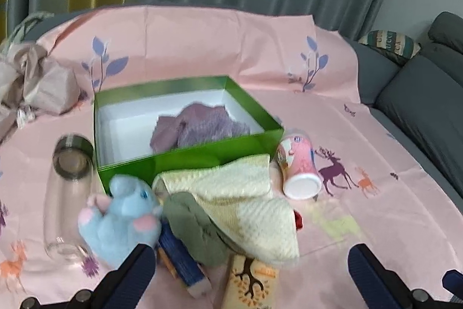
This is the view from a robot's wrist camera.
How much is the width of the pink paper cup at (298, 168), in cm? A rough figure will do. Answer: 5 centimetres
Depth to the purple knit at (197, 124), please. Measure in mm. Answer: 273 millimetres
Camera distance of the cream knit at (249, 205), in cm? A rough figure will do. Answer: 26 centimetres
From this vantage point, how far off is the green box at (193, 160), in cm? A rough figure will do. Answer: 29 centimetres
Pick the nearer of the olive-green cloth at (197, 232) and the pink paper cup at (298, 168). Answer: The olive-green cloth
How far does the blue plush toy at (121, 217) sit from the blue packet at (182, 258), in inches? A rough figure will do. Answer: 3 inches
